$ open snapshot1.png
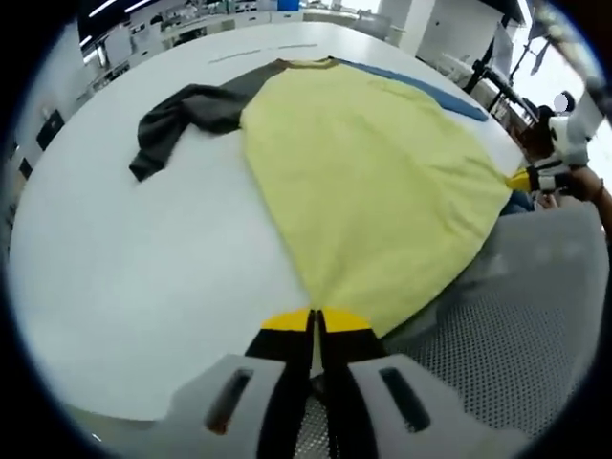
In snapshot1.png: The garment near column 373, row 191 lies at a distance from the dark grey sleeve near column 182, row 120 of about 9.4 inches.
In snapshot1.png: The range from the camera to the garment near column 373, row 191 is 6.9 inches.
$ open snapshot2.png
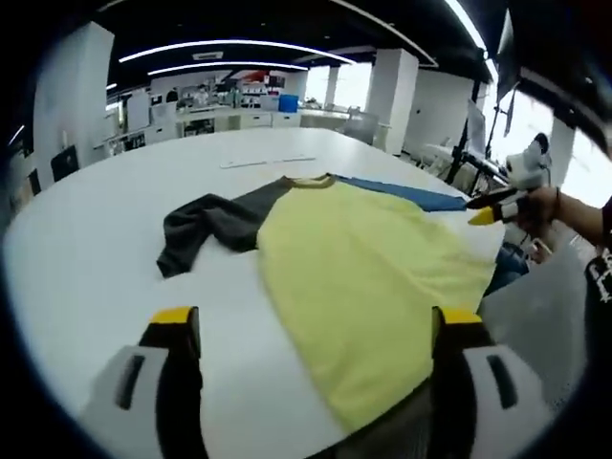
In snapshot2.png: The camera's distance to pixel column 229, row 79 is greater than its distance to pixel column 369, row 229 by 155.8 inches.
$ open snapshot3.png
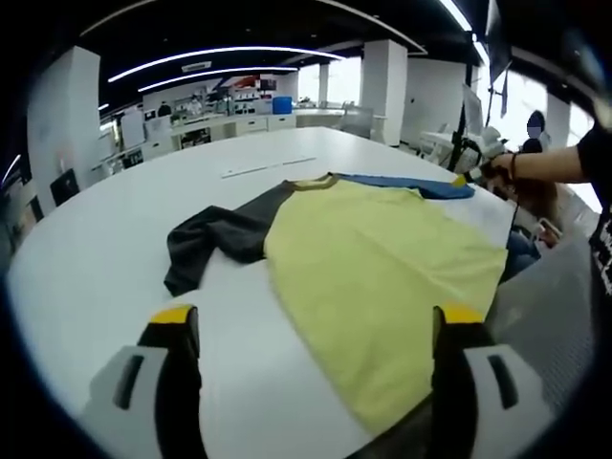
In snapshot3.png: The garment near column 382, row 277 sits 9.0 inches from the camera.
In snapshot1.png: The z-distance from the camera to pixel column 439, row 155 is 8.5 inches.
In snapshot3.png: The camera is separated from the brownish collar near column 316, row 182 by 17.6 inches.
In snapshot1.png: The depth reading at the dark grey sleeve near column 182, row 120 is 7.3 inches.
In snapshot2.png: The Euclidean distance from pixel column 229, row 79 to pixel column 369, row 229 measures 247.3 inches.
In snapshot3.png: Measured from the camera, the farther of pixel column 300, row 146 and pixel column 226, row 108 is pixel column 226, row 108.
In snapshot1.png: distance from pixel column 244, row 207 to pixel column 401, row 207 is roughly 5.3 inches
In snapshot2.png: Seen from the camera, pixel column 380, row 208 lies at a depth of 15.5 inches.
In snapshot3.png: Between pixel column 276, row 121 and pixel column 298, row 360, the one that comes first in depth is pixel column 298, row 360.
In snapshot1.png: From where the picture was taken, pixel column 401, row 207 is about 6.7 inches away.
